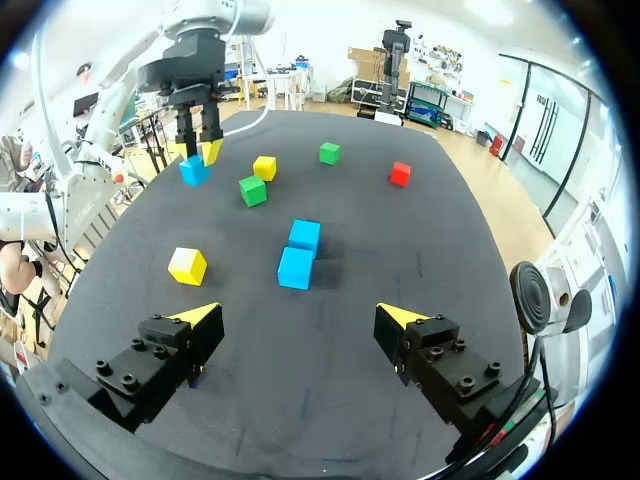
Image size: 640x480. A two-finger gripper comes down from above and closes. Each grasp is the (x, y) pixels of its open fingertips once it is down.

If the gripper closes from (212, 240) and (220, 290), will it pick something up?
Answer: No

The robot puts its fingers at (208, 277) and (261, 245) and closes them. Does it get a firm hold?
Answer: No

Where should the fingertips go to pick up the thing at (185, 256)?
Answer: [[189, 247], [195, 298]]

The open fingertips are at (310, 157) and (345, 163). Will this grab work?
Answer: Yes

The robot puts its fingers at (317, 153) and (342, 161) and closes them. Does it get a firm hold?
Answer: Yes

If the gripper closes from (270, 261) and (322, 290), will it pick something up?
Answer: Yes

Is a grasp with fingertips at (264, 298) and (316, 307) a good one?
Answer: No

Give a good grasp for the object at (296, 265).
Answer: [[272, 269], [321, 277]]

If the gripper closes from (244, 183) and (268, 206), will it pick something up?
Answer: Yes

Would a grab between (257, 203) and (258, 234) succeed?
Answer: No

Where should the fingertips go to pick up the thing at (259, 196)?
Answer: [[237, 201], [269, 188]]

